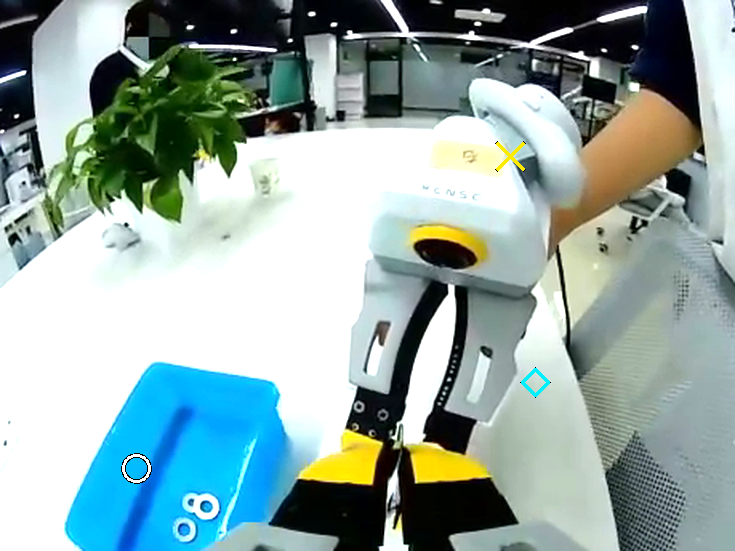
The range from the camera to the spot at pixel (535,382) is 26.2 centimeters.
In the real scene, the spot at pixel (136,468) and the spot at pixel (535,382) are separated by 34.1 centimeters, point to point.
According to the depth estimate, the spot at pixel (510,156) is 10.6 centimeters from the camera.
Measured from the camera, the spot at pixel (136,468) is 18.2 centimeters away.
